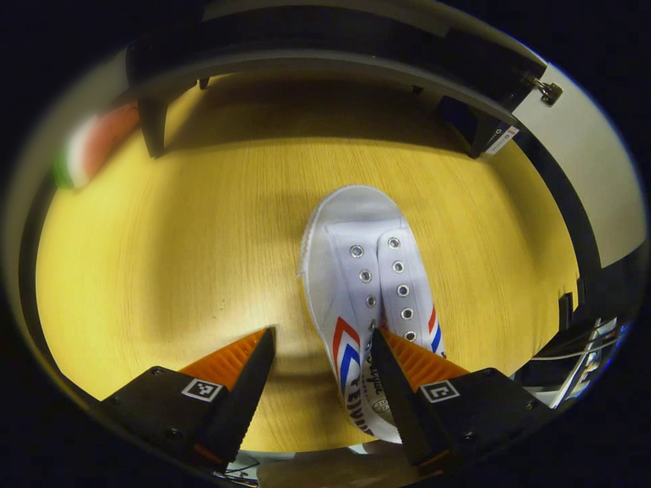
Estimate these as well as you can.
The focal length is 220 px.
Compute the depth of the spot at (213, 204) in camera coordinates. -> Approximately 17.6 centimetres.
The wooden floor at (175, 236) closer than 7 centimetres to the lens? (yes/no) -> No
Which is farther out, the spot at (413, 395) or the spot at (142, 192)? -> The spot at (142, 192), it's more distant.
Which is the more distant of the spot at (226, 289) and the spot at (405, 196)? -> The spot at (405, 196) is further away.
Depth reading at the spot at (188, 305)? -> Somewhere near 14.4 centimetres.
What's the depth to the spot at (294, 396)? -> Roughly 13.1 centimetres.
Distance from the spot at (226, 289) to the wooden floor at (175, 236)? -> My estimate is 7.5 centimetres.
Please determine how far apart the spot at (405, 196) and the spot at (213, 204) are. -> About 18.9 centimetres.
